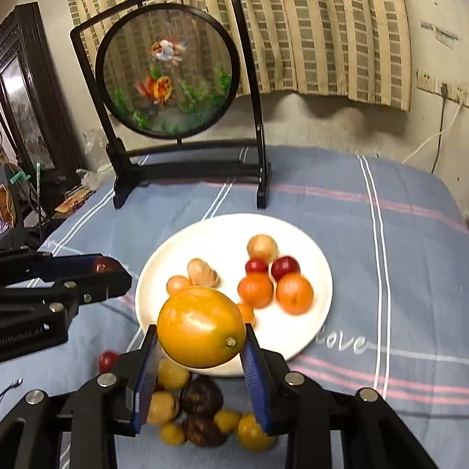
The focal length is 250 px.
1. To end up at the blue cloth near <410, 248>, does the large orange fruit near <201, 330> have to move farther from the camera or closer to it?
farther
2. From where the camera sits, is the large orange fruit near <201, 330> farther or closer than the white plate near <217, 240>?
closer
3. Is the white plate near <217, 240> sitting left or right of the blue cloth near <410, 248> in the photo?
left
